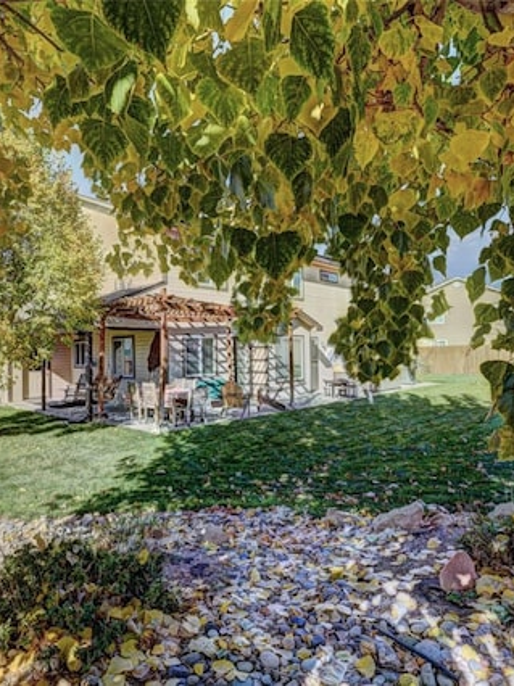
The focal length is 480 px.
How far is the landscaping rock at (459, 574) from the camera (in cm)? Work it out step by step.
Edge pixels: (458, 550), (458, 592)
Physical span ≈ 26.5 cm
Apparent span = 592 − 550 = 42 px
Distance from the camera = focal length × physical span / apparent span = 480 × 26.5 / 42 = 302.9 cm
